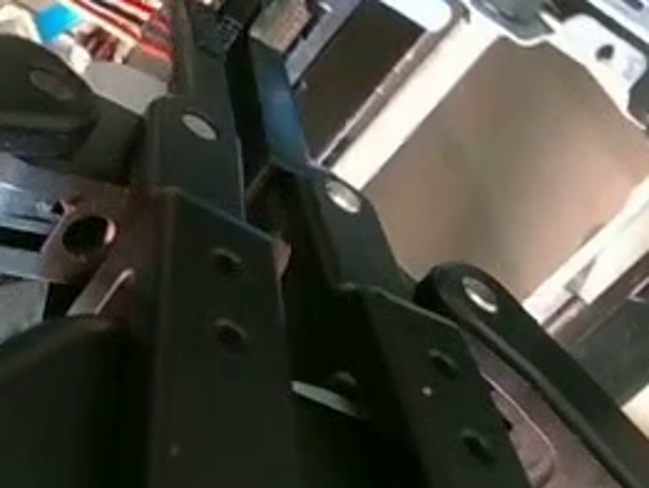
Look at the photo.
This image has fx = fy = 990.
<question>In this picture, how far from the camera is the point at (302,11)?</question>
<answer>Depth: 17.0 centimetres.</answer>
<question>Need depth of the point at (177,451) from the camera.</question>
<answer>Roughly 7.2 centimetres.</answer>
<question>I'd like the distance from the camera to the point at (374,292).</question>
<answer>Close to 10.8 centimetres.</answer>
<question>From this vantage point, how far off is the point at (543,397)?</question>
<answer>Close to 11.4 centimetres.</answer>
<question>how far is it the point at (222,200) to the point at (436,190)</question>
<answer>Estimated: 18.4 centimetres.</answer>
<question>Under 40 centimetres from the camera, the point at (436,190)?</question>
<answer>yep</answer>
